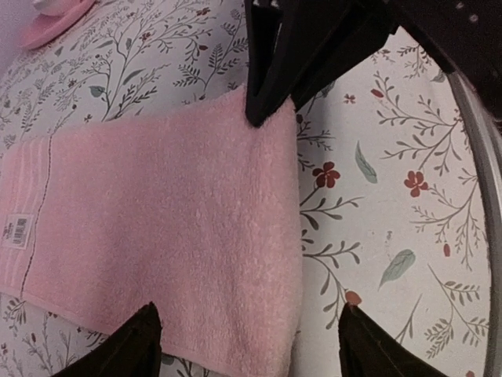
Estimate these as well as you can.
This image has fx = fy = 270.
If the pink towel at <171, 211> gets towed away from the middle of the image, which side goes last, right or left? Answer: Right
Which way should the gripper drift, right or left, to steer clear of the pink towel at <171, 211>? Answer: Right
